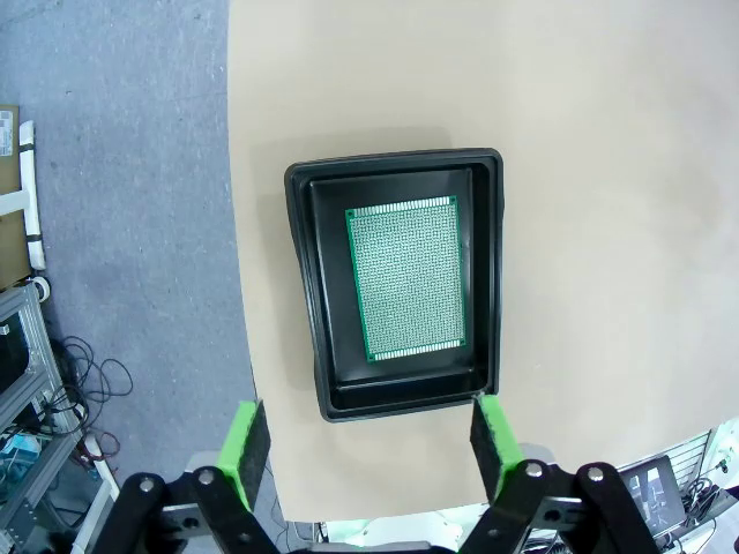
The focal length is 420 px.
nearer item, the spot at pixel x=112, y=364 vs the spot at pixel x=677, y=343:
The spot at pixel x=677, y=343.
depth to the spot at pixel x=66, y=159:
39.1 inches.
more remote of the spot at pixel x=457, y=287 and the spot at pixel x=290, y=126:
The spot at pixel x=457, y=287.
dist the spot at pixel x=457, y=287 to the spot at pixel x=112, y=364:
52.8 inches.
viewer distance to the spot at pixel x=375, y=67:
10.0 inches.
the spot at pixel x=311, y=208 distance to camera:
10.6 inches.
